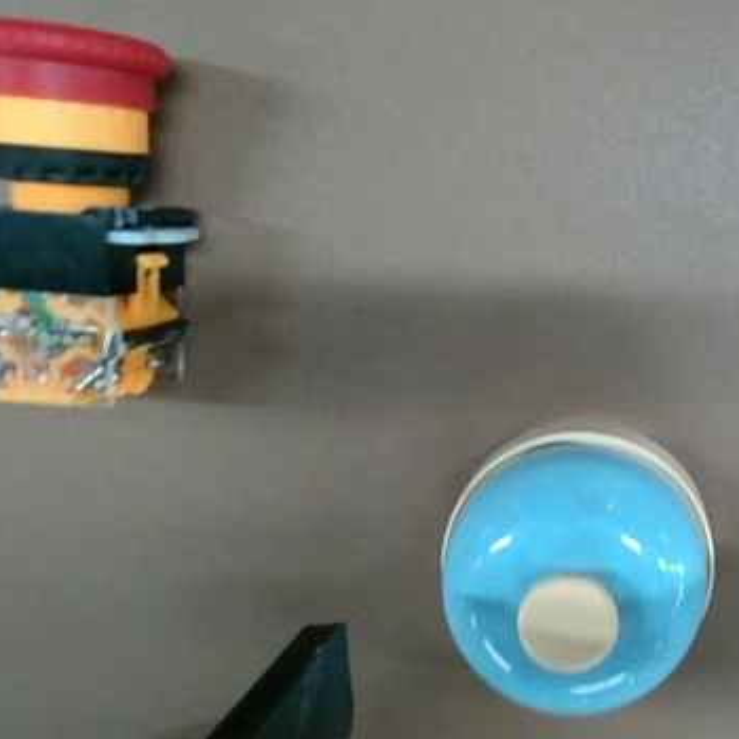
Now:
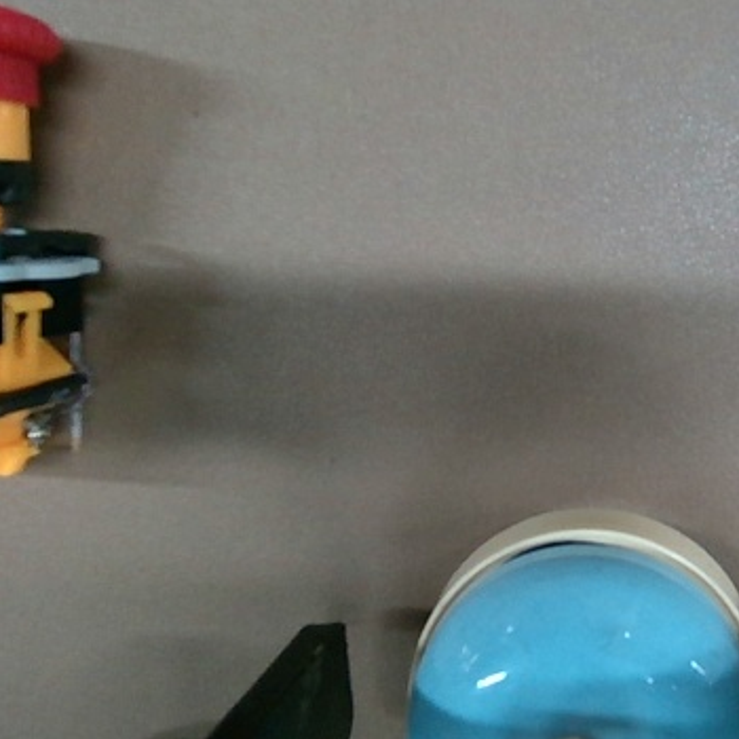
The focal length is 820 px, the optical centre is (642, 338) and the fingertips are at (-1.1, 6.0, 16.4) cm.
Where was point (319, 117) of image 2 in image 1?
[367, 117]
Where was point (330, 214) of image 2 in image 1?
[375, 192]
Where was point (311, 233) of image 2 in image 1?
[361, 208]
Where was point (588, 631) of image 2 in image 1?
[579, 497]
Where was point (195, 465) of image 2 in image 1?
[270, 392]
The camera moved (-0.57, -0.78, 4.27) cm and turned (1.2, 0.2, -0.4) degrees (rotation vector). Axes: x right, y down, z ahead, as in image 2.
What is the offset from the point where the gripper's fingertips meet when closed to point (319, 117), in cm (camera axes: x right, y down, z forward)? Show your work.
Match in image 1: (367, 117)
Lens distortion: small
Corrected for the turn = (367, 117) rotated by (-1.2, -0.2, 0.4) degrees = (367, 133)
Parallax in x = 367 - 319 = 48 px
Pixels from centre = 367 - 642 = -275 px
Depth = (focal length × move right - pixels from centre × move ahead) / parallax = (820 × (-0.57) - (-275) × 4.27) / 48 = (-467.4 - (-1174.25)) / 48 = 706.85 / 48 = 14.7 cm
Right of the camera = (x - centre x) × depth / focal length = (319 - 642) × 14.7 / 820 = -5.8 cm
Down from the camera = (y - centre y) × depth / focal length = (117 - 338) × 14.7 / 820 = -4.0 cm
From the fingertips = (right, down, depth) - fingertips = (-5.8, -4.0, 14.7) - (-1.1, 6.0, 16.4) = (-4.7, -10.0, -1.7) cm
Between the fingers? no
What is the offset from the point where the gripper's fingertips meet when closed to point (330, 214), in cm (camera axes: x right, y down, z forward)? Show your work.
Match in image 1: (375, 192)
Lens distortion: small
Corrected for the turn = (375, 192) rotated by (-1.2, -0.2, 0.4) degrees = (374, 208)
Parallax in x = 374 - 330 = 44 px
Pixels from centre = 374 - 642 = -268 px
Depth = (focal length × move right - pixels from centre × move ahead) / parallax = (820 × (-0.57) - (-268) × 4.27) / 44 = (-467.4 - (-1144.36)) / 44 = 676.96 / 44 = 15.4 cm
Right of the camera = (x - centre x) × depth / focal length = (330 - 642) × 15.4 / 820 = -5.9 cm
Down from the camera = (y - centre y) × depth / focal length = (214 - 338) × 15.4 / 820 = -2.3 cm
From the fingertips = (right, down, depth) - fingertips = (-5.9, -2.3, 15.4) - (-1.1, 6.0, 16.4) = (-4.8, -8.3, -1.0) cm
Between the fingers? no
